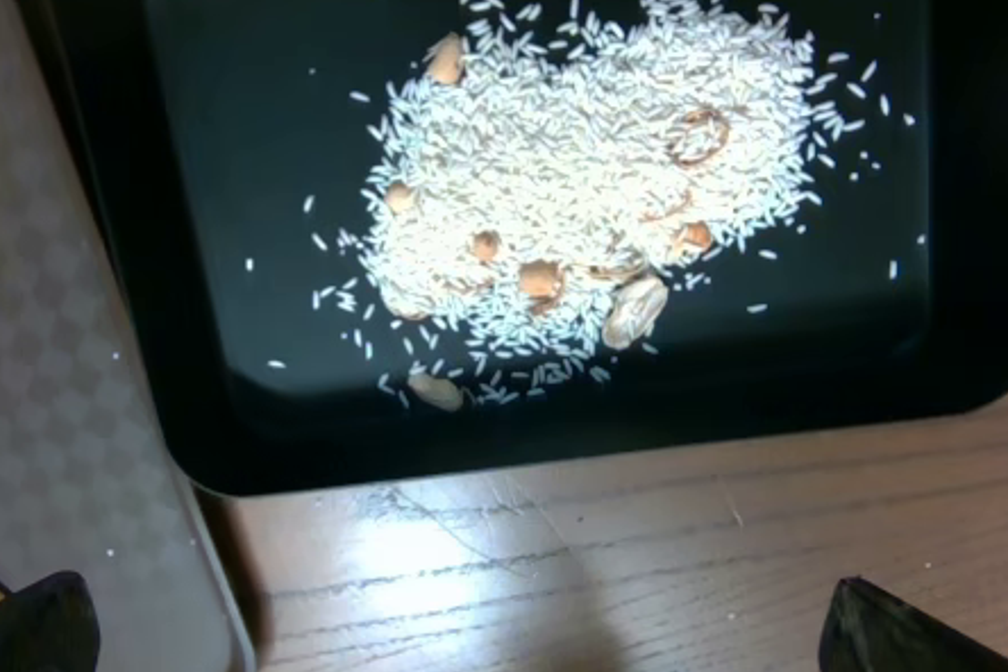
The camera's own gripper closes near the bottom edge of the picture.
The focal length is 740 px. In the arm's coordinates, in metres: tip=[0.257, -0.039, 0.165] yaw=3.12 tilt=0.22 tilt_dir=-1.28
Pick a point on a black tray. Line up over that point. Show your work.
Black tray: at (216, 132)
Where the gripper would land: (485, 363)
Error right in the image ≈ -0.094 m
Error up in the image ≈ 0.080 m
Image right, in the arm's axes = (cos(yaw), sin(yaw)) = (cos(3.12), sin(3.12)) = (-1.000, 0.022)
Image up, in the arm's axes = (-sin(yaw), cos(yaw)) = (-0.022, -1.000)
Move = error right × image right + error up × image up = -0.094 × (-1.000, 0.022) + 0.080 × (-0.022, -1.000) = (0.092, -0.082) m
Target = tip + move = (0.257, -0.039) + (0.092, -0.082) = (0.349, -0.121) m
Length of the move = √(0.092² + (-0.082)²) = 0.123 m
Already lined up (within 0.02 m)? 0.123 ≥ 0.02, so no
